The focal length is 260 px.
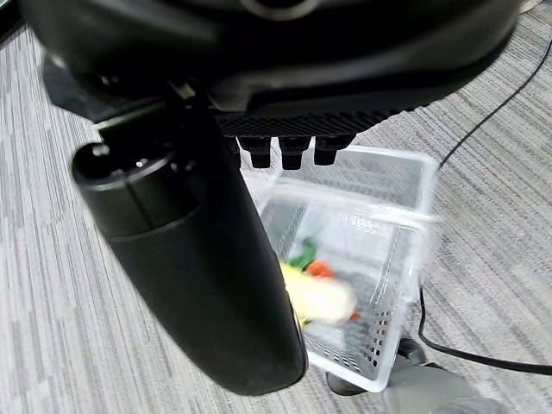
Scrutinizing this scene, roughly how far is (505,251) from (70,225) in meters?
1.32

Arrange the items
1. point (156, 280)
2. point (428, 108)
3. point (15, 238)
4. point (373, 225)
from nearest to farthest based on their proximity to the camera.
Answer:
1. point (156, 280)
2. point (373, 225)
3. point (428, 108)
4. point (15, 238)

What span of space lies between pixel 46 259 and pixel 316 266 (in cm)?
99.7

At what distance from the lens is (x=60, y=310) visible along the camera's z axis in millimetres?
849

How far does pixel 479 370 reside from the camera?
50.9cm

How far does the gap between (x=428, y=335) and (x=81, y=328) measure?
3.143 feet

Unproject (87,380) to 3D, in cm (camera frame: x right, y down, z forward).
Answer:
(-53.5, 47.1, 74.0)

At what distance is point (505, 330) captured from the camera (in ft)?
1.70

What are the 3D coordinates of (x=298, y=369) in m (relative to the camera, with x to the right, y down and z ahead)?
(0.009, 0.060, 0.102)

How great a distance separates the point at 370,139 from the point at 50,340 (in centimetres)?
115.6

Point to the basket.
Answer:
(379, 259)

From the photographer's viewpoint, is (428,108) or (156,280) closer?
(156,280)

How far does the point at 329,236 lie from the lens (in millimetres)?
602

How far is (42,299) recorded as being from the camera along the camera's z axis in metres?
0.89

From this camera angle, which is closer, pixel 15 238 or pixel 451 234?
pixel 451 234

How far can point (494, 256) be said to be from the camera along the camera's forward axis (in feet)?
1.85

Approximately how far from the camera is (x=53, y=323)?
841mm

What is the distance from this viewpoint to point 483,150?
2.086 ft
